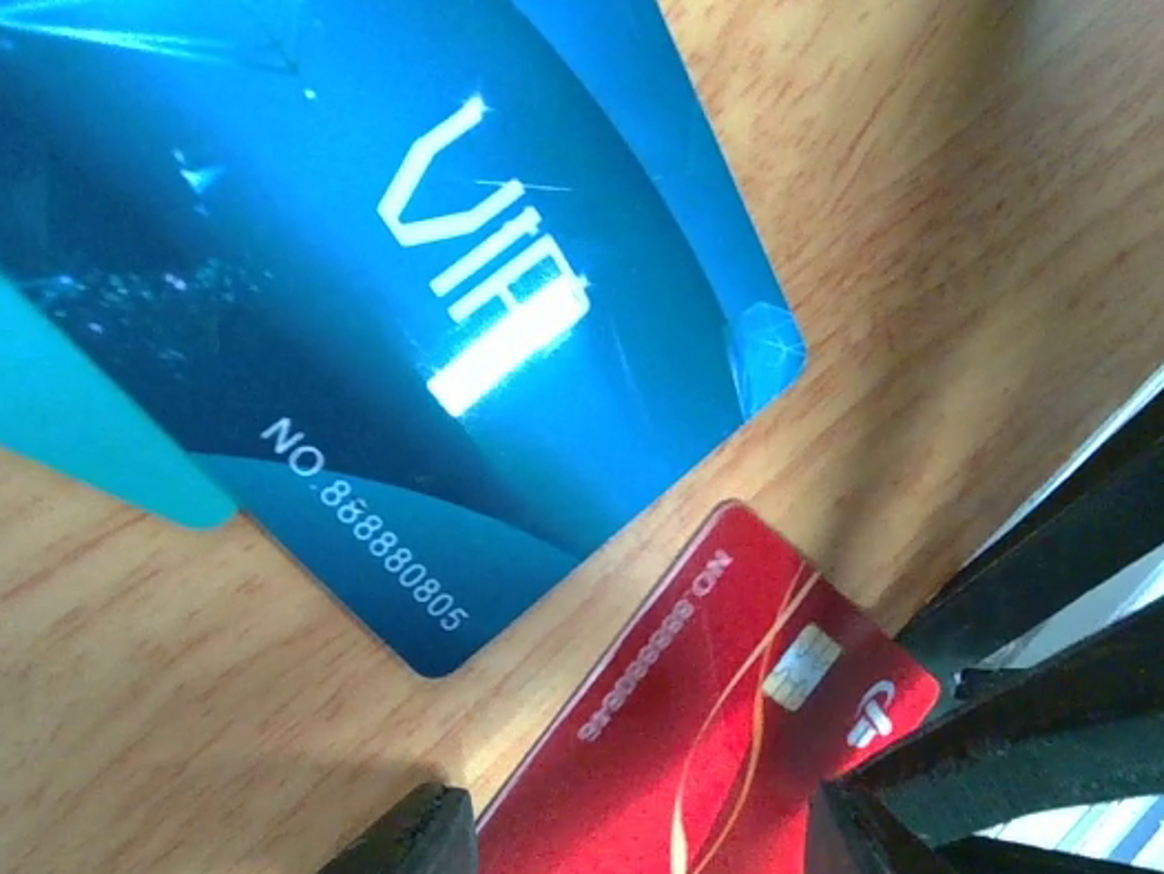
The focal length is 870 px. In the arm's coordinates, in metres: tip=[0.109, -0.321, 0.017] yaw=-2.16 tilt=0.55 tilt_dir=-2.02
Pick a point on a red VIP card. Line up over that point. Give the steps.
Red VIP card: pixel (642, 841)
Going straight down, the gripper lands at: (595, 781)
Gap right in the picture ≈ 0.006 m
Gap up in the picture ≈ -0.011 m
Picture right, in the arm's axes = (cos(yaw), sin(yaw)) = (cos(-2.16), sin(-2.16)) = (-0.556, -0.831)
Picture up, in the arm's axes = (-sin(yaw), cos(yaw)) = (0.831, -0.556)
Move = gap right × picture right + gap up × picture up = 0.006 × (-0.556, -0.831) + (-0.011) × (0.831, -0.556) = (-0.012, 0.001) m
Goal = tip + move = (0.109, -0.321) + (-0.012, 0.001) = (0.097, -0.320) m
Length of the move = √((-0.012)² + 0.001²) = 0.012 m
Lined up already (within 0.02 m)? 0.012 < 0.02, so yes
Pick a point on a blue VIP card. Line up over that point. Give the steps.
Blue VIP card: pixel (421, 259)
Going straight down, the gripper lands at: (595, 781)
Gap right in the picture ≈ -0.017 m
Gap up in the picture ≈ 0.061 m
Picture right, in the arm's axes = (cos(yaw), sin(yaw)) = (cos(-2.16), sin(-2.16)) = (-0.556, -0.831)
Picture up, in the arm's axes = (-sin(yaw), cos(yaw)) = (0.831, -0.556)
Move = gap right × picture right + gap up × picture up = -0.017 × (-0.556, -0.831) + 0.061 × (0.831, -0.556) = (0.060, -0.020) m
Goal = tip + move = (0.109, -0.321) + (0.060, -0.020) = (0.169, -0.341) m
Length of the move = √(0.060² + (-0.020)²) = 0.063 m
Lined up already (within 0.02 m)? 0.063 ≥ 0.02, so no
